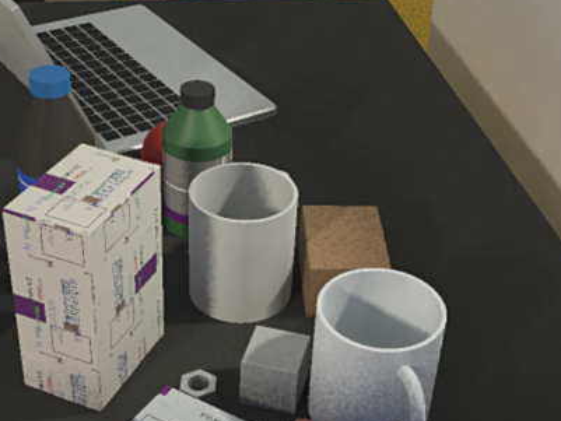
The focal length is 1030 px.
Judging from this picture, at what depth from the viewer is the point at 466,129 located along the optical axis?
44.89 inches

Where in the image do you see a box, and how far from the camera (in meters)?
(337, 246), 0.858 meters

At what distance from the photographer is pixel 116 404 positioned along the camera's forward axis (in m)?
0.770

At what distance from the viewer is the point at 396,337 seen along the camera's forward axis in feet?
2.586

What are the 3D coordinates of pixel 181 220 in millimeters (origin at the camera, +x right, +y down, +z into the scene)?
(-90, 9, 937)

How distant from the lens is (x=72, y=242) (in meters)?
0.681

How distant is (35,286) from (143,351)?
4.83 inches

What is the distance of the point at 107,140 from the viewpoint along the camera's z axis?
105.5 centimetres

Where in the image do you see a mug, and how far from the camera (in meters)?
(370, 378), 0.700 meters

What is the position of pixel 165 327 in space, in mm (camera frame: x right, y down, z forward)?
(-93, 96, 843)

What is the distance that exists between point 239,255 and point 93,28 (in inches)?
22.03

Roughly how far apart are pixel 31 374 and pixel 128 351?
72 mm

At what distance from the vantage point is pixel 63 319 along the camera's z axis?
0.725 metres

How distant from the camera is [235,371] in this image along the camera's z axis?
80.5 centimetres

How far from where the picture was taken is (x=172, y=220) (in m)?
0.943

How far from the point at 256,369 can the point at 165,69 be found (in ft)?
1.749
